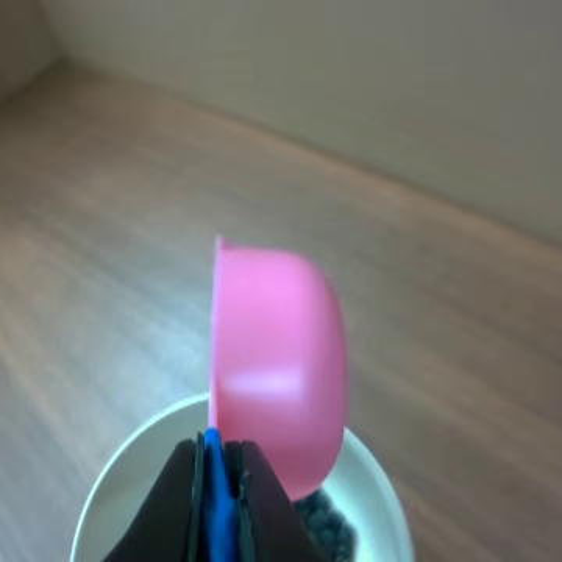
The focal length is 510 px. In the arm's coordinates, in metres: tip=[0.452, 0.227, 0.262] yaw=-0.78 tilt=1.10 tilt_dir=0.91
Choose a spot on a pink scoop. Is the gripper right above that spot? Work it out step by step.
Pink scoop: pixel (278, 341)
Going straight down, the gripper lands: below the image
Error right in the image ≈ 0.011 m
Error up in the image ≈ 0.034 m
Image right, in the arm's axes = (cos(yaw), sin(yaw)) = (cos(-0.78), sin(-0.78)) = (0.711, -0.703)
Image up, in the arm's axes = (-sin(yaw), cos(yaw)) = (0.703, 0.711)
Move = error right * image right + error up * image up = 0.011 * (0.711, -0.703) + 0.034 * (0.703, 0.711) = (0.032, 0.016) m
New position = tip + move = (0.452, 0.227) + (0.032, 0.016) = (0.484, 0.243) m
Length of the move = sqrt(0.032^2 + 0.016^2) = 0.036 m
Lined up (within 0.02 m)? 0.036 >= 0.02, so no
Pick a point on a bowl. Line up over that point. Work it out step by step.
Bowl: pixel (358, 489)
Going straight down, the gripper lands: below the image
Error right in the image ≈ 0.029 m
Error up in the image ≈ 0.047 m
Image right, in the arm's axes = (cos(yaw), sin(yaw)) = (cos(-0.78), sin(-0.78)) = (0.711, -0.703)
Image up, in the arm's axes = (-sin(yaw), cos(yaw)) = (0.703, 0.711)
Move = error right * image right + error up * image up = 0.029 * (0.711, -0.703) + 0.047 * (0.703, 0.711) = (0.054, 0.013) m
New position = tip + move = (0.452, 0.227) + (0.054, 0.013) = (0.506, 0.240) m
Length of the move = sqrt(0.054^2 + 0.013^2) = 0.056 m
Lined up before the move (within 0.02 m)? 0.056 >= 0.02, so no
